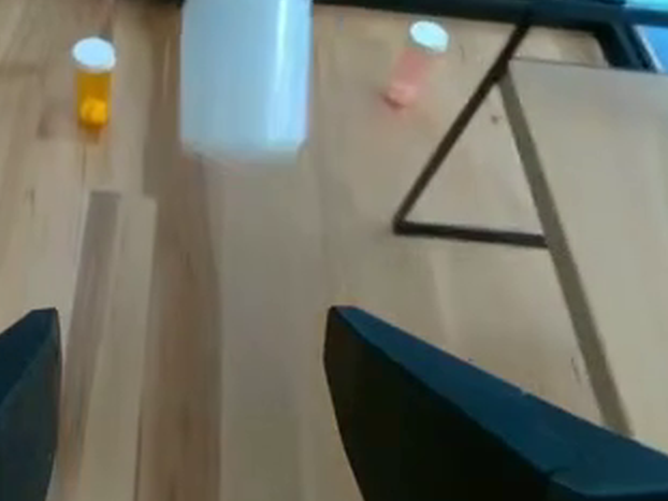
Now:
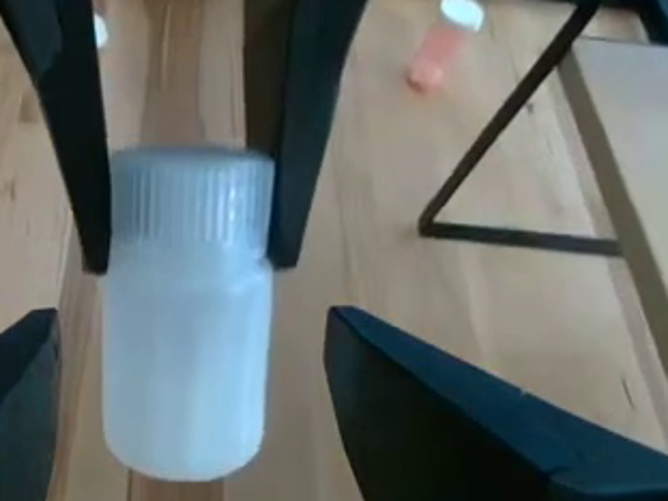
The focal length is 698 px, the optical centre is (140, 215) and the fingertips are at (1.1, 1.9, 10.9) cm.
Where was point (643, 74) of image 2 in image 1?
[567, 88]
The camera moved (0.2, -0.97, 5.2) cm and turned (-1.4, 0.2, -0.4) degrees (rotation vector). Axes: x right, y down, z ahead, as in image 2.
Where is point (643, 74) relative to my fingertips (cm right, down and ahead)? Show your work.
Same point in image 1: (567, 88)
Lens distortion: small
With the camera's turn undone = (567, 88) rotated by (1.4, -0.2, 0.4) degrees = (567, 74)
Shift in x = 567 - 643 = -76 px
Pixels from centre = 567 - 140 = 427 px
Depth = (focal length * move right - pixels from centre * move ahead) / shift = (698 * 0.2 - 427 * 5.2) / (-76) = (139.6 - 2220.4) / (-76) = -2080.8 / (-76) = 27.4 cm
Right of the camera ≈ 20.0 cm
Down from the camera ≈ -5.6 cm
From the fingertips = (right, down, depth) - fingertips = (20.0, -5.6, 27.4) - (1.1, 1.9, 10.9) = (18.9, -7.5, 16.5) cm
Would the fingertips close on that exact spot? no
